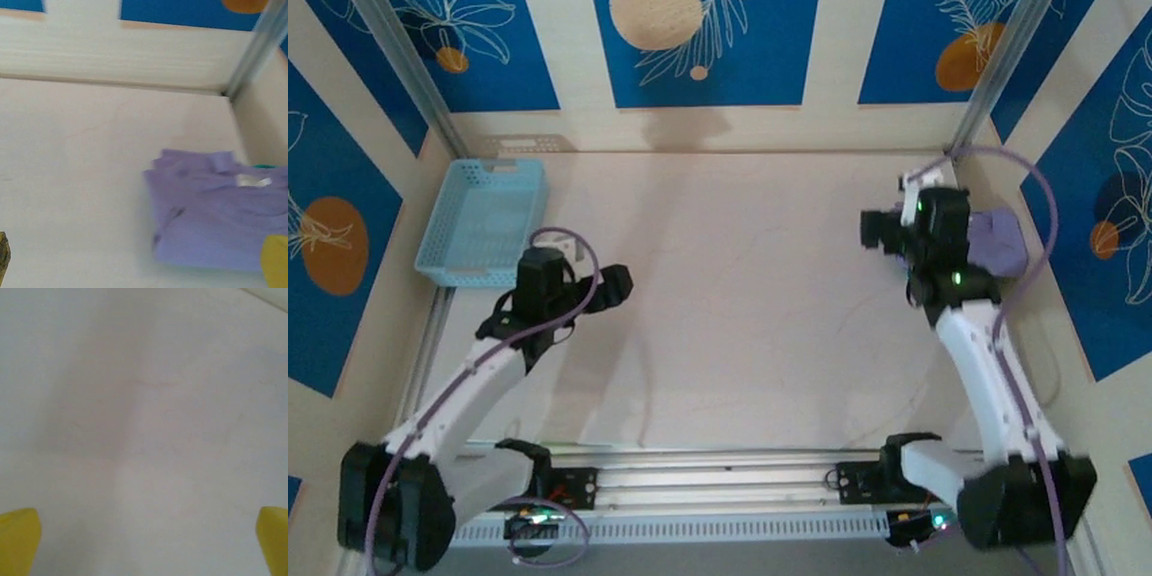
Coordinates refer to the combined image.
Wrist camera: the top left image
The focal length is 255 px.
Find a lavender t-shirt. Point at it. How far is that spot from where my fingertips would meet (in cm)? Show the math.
Where the fingertips would meet: at (135, 245), depth ≈ 9.4 cm
Lavender t-shirt: at (229, 216), depth ≈ 30.1 cm
Ahead = object depth − fingertip depth = 30.1 − 9.4 = 20.7 cm
Right of the fingertips ≈ 11.5 cm
Down from the fingertips ≈ 3.9 cm
Straight-line distance = √(ahead² + right² + down²) = √(20.7² + 11.5² + 3.9²) = 24.0 cm
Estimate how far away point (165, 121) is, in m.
0.489
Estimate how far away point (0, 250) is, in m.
0.089
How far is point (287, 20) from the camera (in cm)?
42.5
